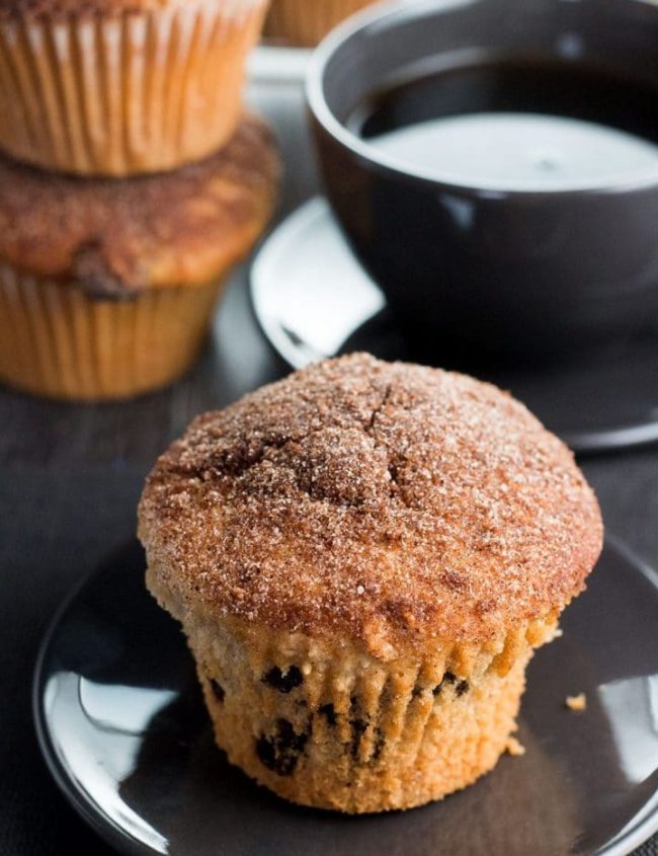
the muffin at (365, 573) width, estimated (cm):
7.6
